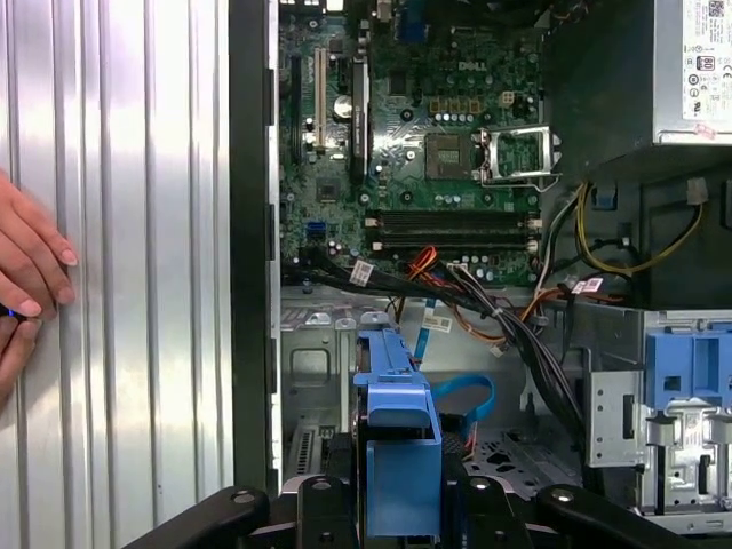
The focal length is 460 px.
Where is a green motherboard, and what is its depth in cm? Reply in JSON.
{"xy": [448, 85], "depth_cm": 41.2}
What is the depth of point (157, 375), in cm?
42.0
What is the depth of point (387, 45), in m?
0.41
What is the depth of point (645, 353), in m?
0.28
